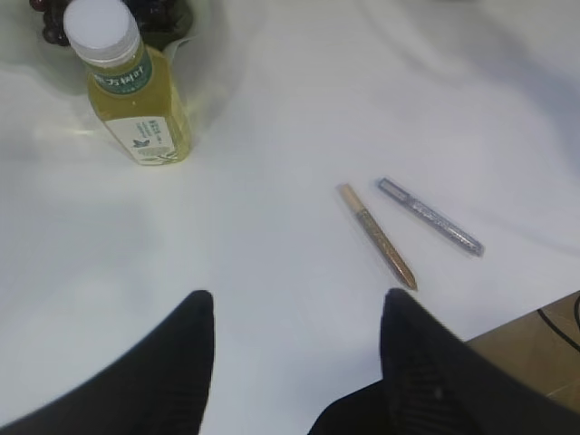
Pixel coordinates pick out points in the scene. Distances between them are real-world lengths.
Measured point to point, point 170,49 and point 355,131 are 209 millimeters apart.
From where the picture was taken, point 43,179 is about 441 millimeters away.
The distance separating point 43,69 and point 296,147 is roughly 273 millimeters.
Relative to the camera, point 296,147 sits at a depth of 476 millimeters.
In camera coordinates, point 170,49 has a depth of 446 millimeters.
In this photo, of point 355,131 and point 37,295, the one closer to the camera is point 37,295.
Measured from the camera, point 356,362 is 438 millimeters away.
